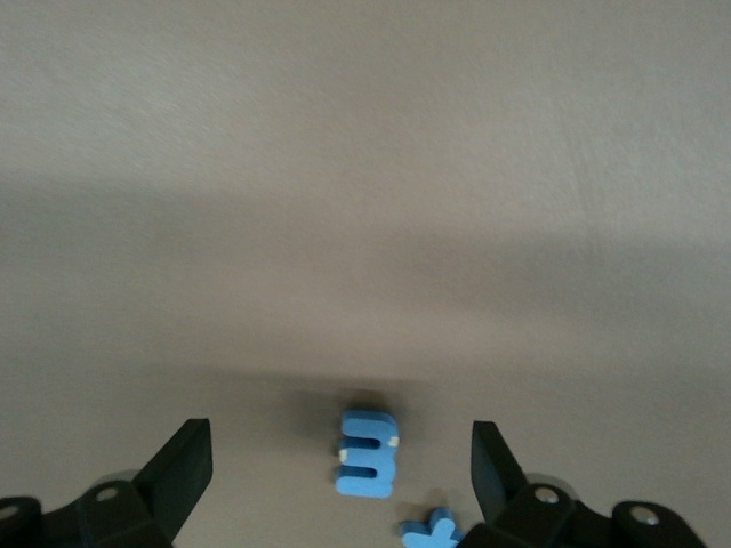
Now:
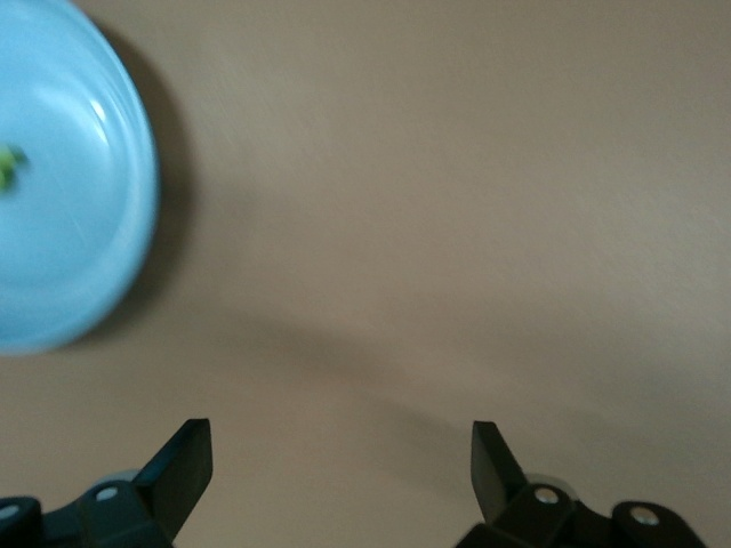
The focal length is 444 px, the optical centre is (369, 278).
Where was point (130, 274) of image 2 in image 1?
out of view
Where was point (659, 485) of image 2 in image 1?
[541, 401]
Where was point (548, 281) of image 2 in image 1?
[333, 159]
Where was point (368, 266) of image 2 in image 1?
[82, 192]
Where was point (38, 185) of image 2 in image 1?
out of view
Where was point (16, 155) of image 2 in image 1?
out of view
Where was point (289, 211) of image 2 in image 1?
out of view
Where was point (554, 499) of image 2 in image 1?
on the gripper
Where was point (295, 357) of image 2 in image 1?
[24, 342]
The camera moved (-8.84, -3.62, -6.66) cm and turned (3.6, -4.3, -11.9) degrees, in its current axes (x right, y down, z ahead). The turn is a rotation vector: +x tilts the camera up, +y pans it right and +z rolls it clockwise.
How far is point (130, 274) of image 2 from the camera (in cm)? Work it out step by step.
In image 1: out of view, so can't triangulate
Depth ≈ 24.7 cm
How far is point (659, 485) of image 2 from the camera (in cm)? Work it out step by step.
In image 1: (541, 401)
Lens distortion: small
With the camera's turn undone = (541, 401) rotated by (-3.6, 4.3, 11.9) degrees = (551, 474)
Parallax in x = 551 − 659 = -108 px
Pixels from centre = 551 − 369 = 182 px
Depth = (focal length × move right − pixels from centre × move ahead) / parallax = (444 × (-8.84) − 182 × (-6.66)) / (-108) = (-3924.96 − (-1212.12)) / (-108) = -2712.84 / (-108) = 25.1 cm
